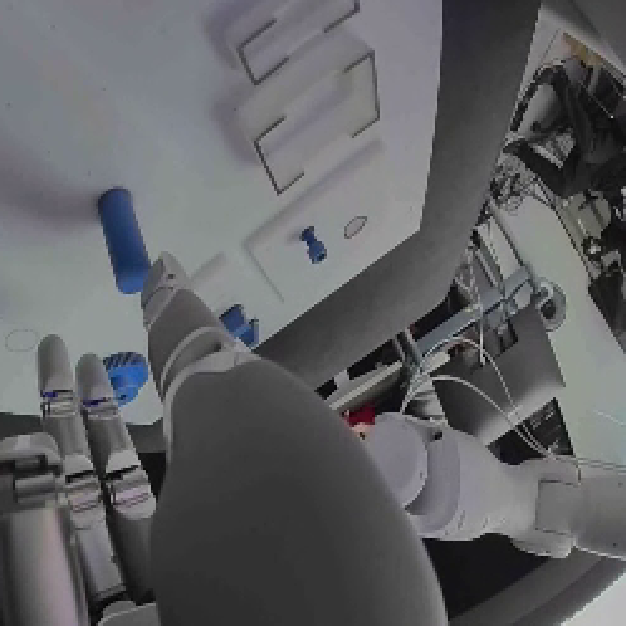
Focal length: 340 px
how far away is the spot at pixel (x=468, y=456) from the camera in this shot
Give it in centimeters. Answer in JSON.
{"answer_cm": 36.1}

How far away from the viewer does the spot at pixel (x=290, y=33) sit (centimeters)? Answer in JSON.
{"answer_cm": 13.7}

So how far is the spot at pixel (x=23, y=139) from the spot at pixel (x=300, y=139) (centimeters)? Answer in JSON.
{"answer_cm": 12.6}

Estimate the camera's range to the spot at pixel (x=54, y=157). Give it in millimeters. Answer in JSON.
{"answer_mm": 100}

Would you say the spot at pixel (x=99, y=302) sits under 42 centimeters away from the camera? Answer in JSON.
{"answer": true}

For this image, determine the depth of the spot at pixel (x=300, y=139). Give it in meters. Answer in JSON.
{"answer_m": 0.171}

